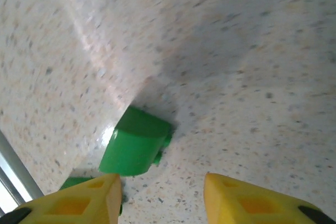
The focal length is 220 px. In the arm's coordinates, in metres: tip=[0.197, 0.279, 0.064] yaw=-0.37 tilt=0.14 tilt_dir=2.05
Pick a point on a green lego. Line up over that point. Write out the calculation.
Green lego: pixel (135, 149)
Spot straight below the gripper: (168, 134)
Error right in the picture ≈ -0.018 m
Error up in the picture ≈ -0.001 m
Picture right, in the arm's axes = (cos(yaw), sin(yaw)) = (cos(-0.37), sin(-0.37)) = (0.932, -0.362)
Picture up, in the arm's axes = (-sin(yaw), cos(yaw)) = (0.362, 0.932)
Move = error right * picture right + error up * picture up = -0.018 * (0.932, -0.362) + (-0.001) * (0.362, 0.932) = (-0.017, 0.006) m
New position = tip + move = (0.197, 0.279) + (-0.017, 0.006) = (0.180, 0.285) m
Length of the move = sqrt((-0.017)^2 + 0.006^2) = 0.018 m
Already lined up (within 0.02 m)? 0.018 < 0.02, so yes
